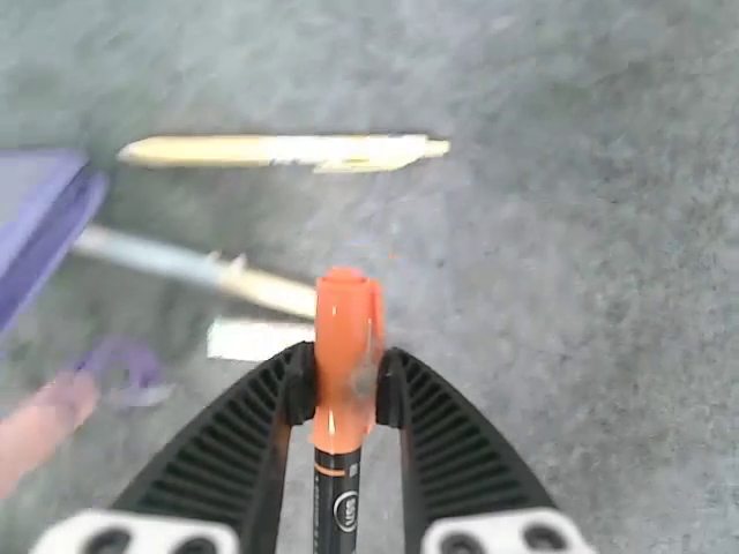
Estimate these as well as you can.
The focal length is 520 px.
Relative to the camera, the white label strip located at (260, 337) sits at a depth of 254 mm.
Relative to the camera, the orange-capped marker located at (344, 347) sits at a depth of 124 mm.
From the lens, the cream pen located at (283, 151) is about 237 mm away.
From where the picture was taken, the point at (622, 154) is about 235 mm away.
